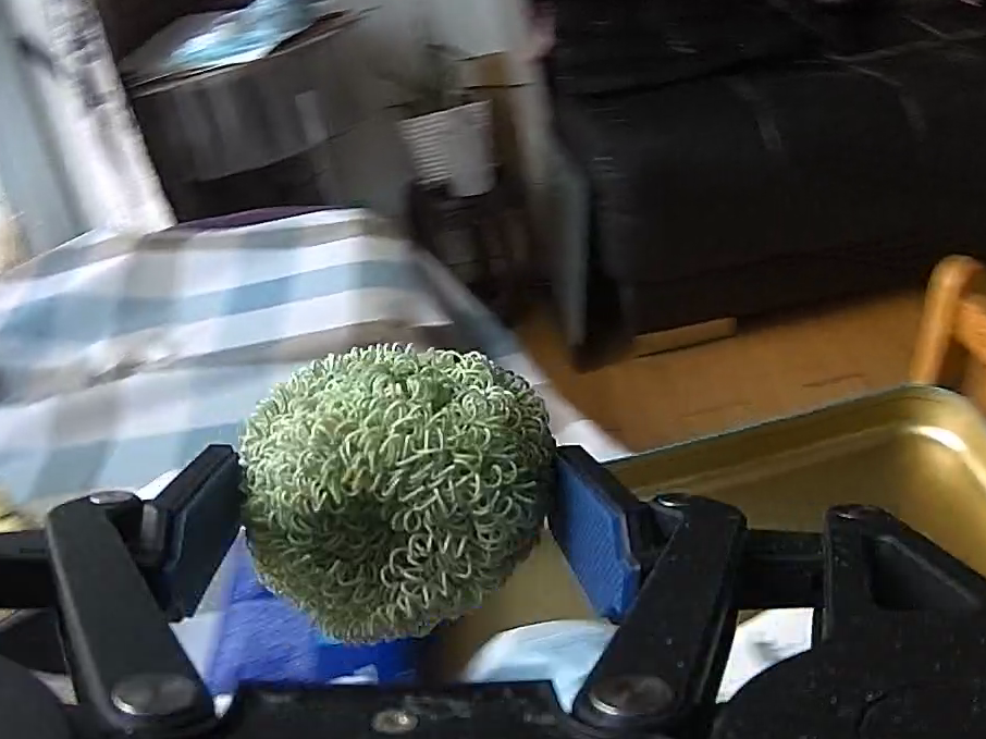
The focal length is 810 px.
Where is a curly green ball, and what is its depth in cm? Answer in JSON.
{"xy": [395, 489], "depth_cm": 11.5}
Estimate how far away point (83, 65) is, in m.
1.07
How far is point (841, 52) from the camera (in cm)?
117.0
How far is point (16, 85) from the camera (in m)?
1.38
